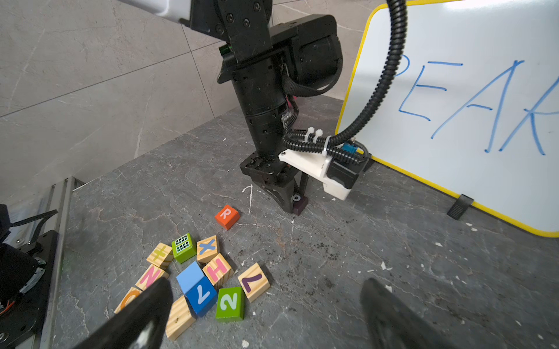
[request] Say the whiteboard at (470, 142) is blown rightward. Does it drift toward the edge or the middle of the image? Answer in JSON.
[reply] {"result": "the edge"}
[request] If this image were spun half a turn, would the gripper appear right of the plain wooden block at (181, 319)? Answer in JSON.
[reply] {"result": "no"}
